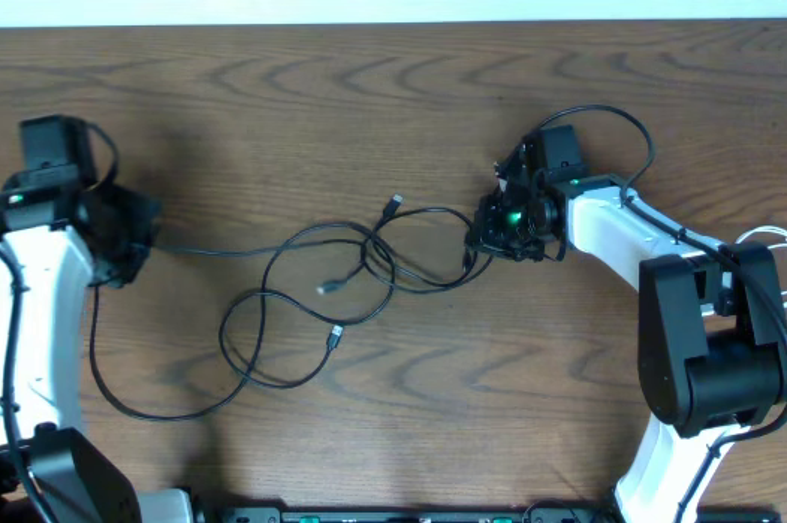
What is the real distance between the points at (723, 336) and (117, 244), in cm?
54.0
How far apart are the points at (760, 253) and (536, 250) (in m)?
0.388
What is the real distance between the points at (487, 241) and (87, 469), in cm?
56.6
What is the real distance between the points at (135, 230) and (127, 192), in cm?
4.4
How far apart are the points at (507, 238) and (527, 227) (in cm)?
4.0
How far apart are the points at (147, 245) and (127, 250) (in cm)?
3.1
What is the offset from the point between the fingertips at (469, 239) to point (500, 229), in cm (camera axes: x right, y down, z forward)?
2.1, -0.9, -10.4
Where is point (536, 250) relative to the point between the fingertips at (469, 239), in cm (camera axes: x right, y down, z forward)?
7.4, 1.7, -7.6
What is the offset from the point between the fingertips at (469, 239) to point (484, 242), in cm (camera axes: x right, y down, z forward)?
-0.1, 0.8, -10.8
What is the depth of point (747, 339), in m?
0.506
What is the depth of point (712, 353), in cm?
50.0
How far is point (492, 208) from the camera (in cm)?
86.0
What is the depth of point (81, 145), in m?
0.631
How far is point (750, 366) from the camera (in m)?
0.494
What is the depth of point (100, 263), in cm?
72.2
